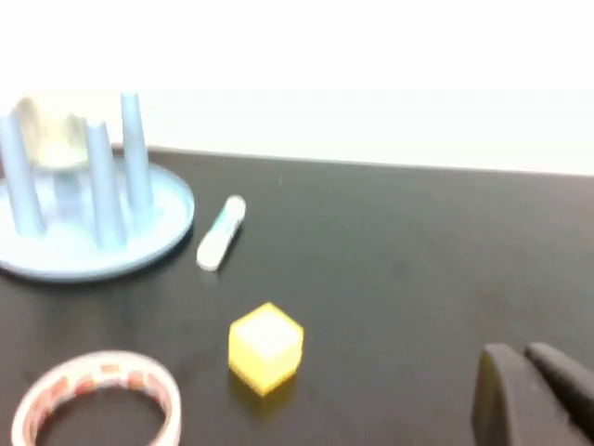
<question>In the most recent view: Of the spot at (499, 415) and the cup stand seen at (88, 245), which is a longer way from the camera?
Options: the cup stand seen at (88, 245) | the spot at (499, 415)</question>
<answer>the cup stand seen at (88, 245)</answer>
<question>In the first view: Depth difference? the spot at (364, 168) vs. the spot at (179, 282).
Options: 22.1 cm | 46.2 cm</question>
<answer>22.1 cm</answer>
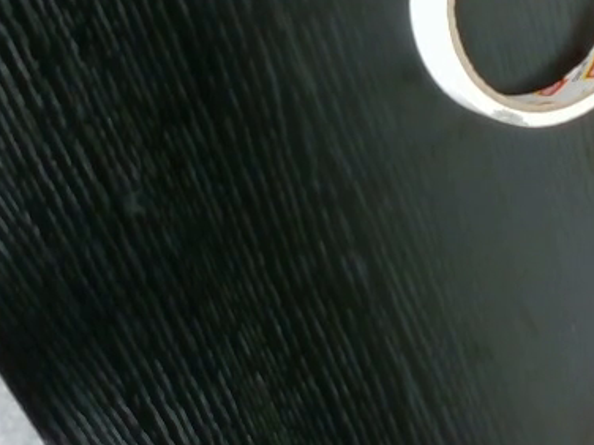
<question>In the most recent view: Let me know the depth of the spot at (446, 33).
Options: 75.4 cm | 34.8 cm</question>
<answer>34.8 cm</answer>
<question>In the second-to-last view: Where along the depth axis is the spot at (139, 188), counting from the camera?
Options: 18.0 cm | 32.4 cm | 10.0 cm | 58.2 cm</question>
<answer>58.2 cm</answer>
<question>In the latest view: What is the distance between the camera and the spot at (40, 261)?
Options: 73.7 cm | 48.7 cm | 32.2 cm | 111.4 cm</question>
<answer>32.2 cm</answer>
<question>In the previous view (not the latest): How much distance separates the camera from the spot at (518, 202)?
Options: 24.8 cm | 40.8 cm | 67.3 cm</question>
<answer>67.3 cm</answer>
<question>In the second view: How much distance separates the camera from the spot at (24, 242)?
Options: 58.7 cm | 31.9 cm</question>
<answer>31.9 cm</answer>
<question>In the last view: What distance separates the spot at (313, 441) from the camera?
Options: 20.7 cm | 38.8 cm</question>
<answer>38.8 cm</answer>
